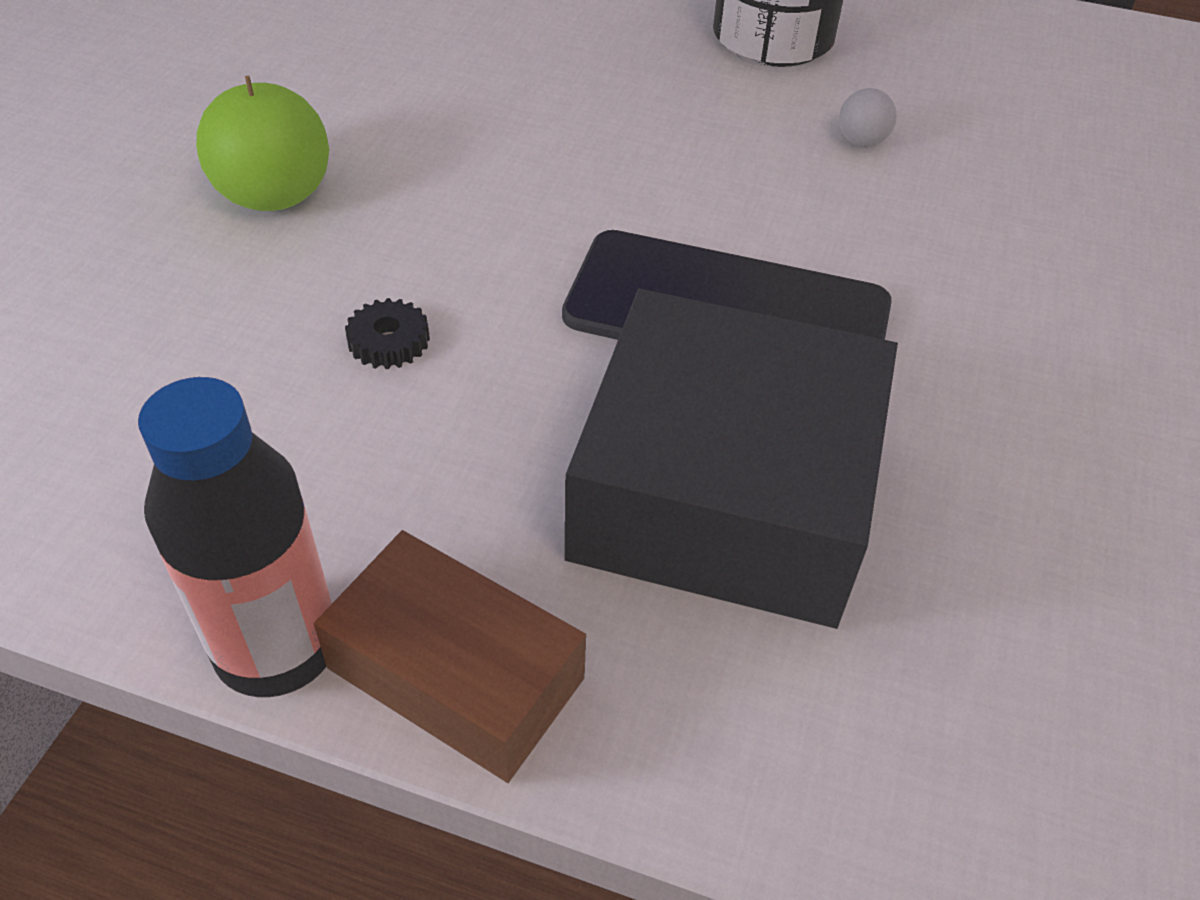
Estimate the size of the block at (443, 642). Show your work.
True size ≈ 8.8 cm
Edges: (351, 584), (557, 715)
Apparent size = √((557 − 351)² + (715 − 584)²) = 244 px
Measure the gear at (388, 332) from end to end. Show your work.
True size ≈ 3.8 cm
Edges: (347, 340), (428, 326)
Apparent size = √((428 − 347)² + (340 − 326)²) = 82 px
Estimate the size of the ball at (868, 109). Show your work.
True size ≈ 3.2 cm
Edges: (868, 88), (868, 146)
Apparent size = 146 − 88 = 58 px
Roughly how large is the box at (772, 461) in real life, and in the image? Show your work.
True size ≈ 11.2 cm
Edges: (588, 415), (876, 488)
Apparent size = √((876 − 588)² + (488 − 415)²) = 297 px
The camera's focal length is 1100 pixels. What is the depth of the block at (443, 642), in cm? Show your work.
Distance = focal length × true size ÷ apparent size = 1100 × 8.8 ÷ 244 = 39.7 cm
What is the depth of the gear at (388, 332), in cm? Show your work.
Distance = focal length × true size ÷ apparent size = 1100 × 3.8 ÷ 82 = 51.0 cm
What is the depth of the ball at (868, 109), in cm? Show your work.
Distance = focal length × true size ÷ apparent size = 1100 × 3.2 ÷ 58 = 60.7 cm
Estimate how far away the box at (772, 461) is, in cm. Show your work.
Distance = focal length × true size ÷ apparent size = 1100 × 11.2 ÷ 297 = 41.5 cm
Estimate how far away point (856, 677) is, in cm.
42.0
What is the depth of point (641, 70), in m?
0.699
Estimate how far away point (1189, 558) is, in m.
0.462
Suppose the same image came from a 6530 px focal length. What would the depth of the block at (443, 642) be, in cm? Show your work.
Distance = focal length × true size ÷ apparent size = 6530 × 8.8 ÷ 244 = 235.5 cm
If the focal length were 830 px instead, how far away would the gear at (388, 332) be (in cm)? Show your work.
Distance = focal length × true size ÷ apparent size = 830 × 3.8 ÷ 82 = 38.5 cm
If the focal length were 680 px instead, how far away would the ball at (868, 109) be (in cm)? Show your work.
Distance = focal length × true size ÷ apparent size = 680 × 3.2 ÷ 58 = 37.5 cm
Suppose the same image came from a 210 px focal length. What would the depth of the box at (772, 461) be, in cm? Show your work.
Distance = focal length × true size ÷ apparent size = 210 × 11.2 ÷ 297 = 7.9 cm
